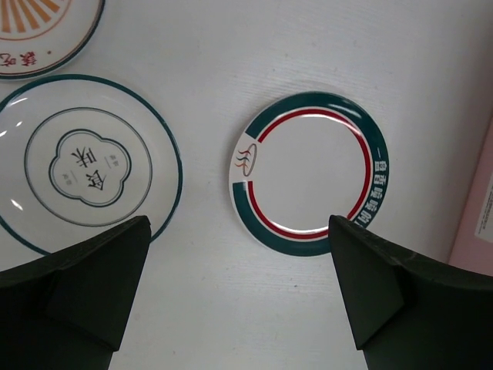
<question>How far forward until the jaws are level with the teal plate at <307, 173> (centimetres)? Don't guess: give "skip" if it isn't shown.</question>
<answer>Around 14.2 cm</answer>
